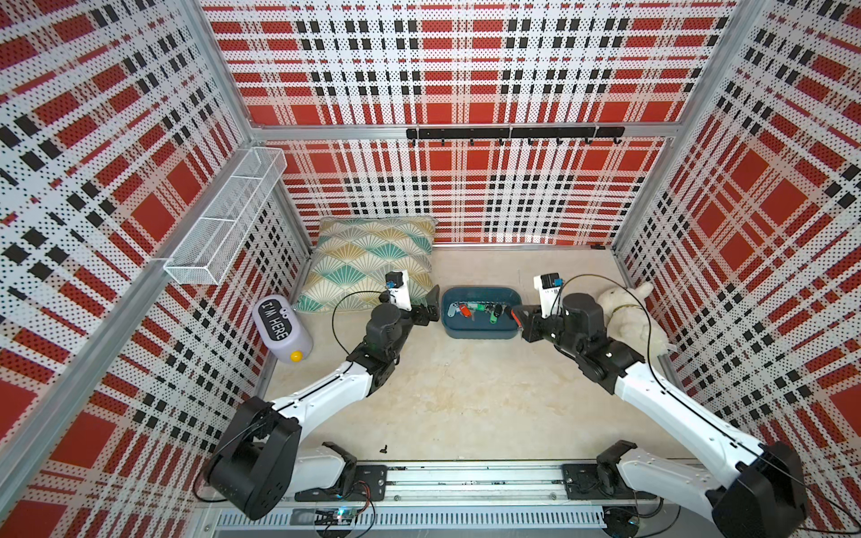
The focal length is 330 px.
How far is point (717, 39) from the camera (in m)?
0.77
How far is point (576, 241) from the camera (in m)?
1.27
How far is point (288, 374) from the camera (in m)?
0.92
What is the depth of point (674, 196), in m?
0.98
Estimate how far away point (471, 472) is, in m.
0.78
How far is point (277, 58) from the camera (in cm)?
78.9
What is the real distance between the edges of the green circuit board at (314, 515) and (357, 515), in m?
0.11
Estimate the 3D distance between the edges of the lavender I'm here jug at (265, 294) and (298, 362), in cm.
23.3
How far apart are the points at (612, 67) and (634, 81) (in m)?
0.08
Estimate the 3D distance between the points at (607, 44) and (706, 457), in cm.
85.9
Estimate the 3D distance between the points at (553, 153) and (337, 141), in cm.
64.2
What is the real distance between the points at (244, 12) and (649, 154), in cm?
110.8
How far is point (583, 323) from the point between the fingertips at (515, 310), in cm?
22.3
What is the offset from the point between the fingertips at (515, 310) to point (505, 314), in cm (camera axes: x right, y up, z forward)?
1.9, -3.9, 25.6
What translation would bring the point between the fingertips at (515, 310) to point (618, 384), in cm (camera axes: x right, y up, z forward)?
12.0, -9.8, -25.0
